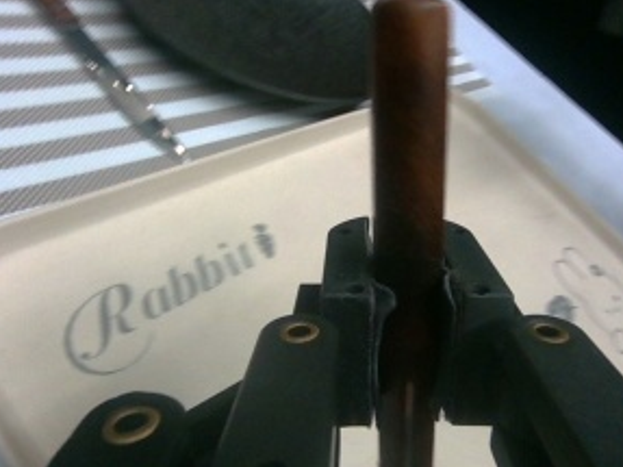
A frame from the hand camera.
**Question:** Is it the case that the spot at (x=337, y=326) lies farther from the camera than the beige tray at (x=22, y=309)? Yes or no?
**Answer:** No.

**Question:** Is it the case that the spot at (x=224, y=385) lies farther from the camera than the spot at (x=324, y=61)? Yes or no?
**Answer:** No.

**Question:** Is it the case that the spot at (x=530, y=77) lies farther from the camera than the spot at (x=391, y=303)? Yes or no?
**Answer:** Yes.

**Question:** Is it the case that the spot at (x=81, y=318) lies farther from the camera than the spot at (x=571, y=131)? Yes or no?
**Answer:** No.

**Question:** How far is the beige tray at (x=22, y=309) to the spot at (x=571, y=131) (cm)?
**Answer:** 49.5 cm or so.

